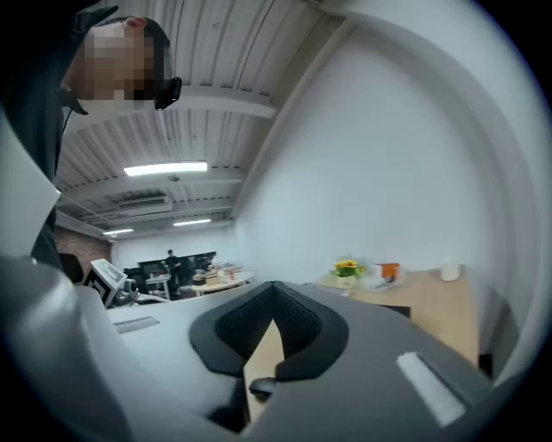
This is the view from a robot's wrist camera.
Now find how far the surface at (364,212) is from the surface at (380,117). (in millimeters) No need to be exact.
653
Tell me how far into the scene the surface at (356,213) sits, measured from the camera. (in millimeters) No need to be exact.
820
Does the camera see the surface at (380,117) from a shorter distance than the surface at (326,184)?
yes
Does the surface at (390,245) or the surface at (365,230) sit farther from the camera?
surface at (365,230)
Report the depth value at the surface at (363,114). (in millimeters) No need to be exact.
662
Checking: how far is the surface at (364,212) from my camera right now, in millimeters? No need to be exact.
774
